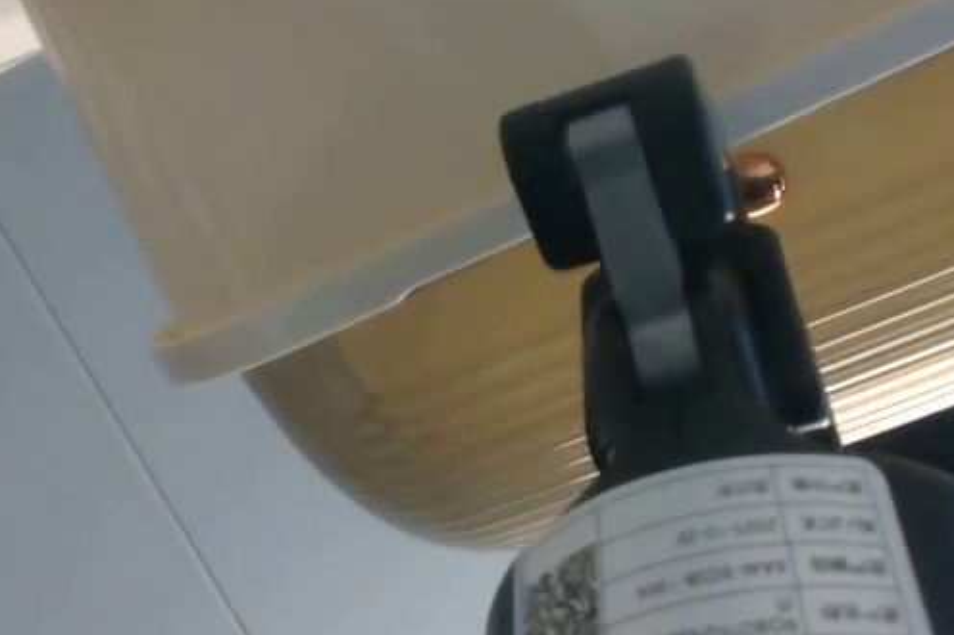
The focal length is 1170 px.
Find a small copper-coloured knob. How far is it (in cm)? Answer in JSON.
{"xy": [762, 174], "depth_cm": 27.3}
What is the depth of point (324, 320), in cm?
29.7
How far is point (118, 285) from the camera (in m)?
1.180
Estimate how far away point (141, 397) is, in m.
1.195
